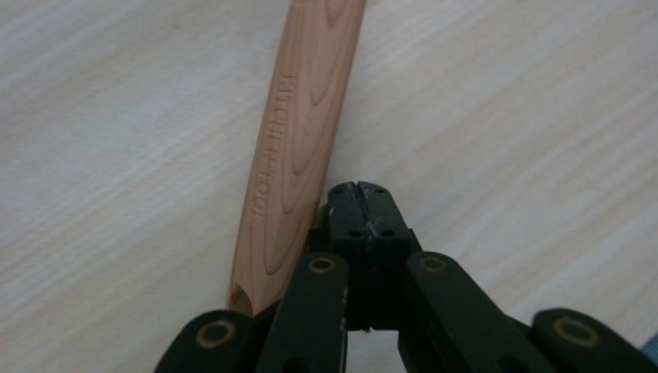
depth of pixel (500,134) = 13 centimetres
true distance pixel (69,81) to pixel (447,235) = 14 centimetres
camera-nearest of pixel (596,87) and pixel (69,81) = pixel (69,81)
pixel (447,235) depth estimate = 12 centimetres
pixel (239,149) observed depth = 11 centimetres
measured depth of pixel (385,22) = 12 centimetres
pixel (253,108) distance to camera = 11 centimetres
